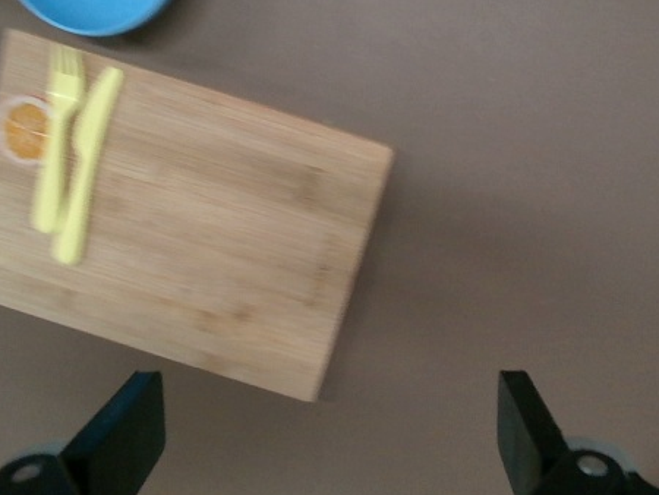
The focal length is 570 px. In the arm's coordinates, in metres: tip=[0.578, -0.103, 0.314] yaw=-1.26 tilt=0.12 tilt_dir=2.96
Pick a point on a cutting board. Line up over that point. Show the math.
Cutting board: at (235, 205)
Where the gripper would land: (375, 174)
Offset right in the picture ≈ -0.117 m
Offset up in the picture ≈ -0.025 m
Picture right, in the arm's axes = (cos(yaw), sin(yaw)) = (cos(-1.26), sin(-1.26)) = (0.306, -0.952)
Picture up, in the arm's axes = (-sin(yaw), cos(yaw)) = (0.952, 0.306)
Move = offset right × picture right + offset up × picture up = -0.117 × (0.306, -0.952) + (-0.025) × (0.952, 0.306) = (-0.060, 0.104) m
New position = tip + move = (0.578, -0.103) + (-0.060, 0.104) = (0.518, 0.001) m
Distance to move = √((-0.060)² + 0.104²) = 0.120 m
Lined up to begin with (within 0.02 m)? 0.120 ≥ 0.02, so no
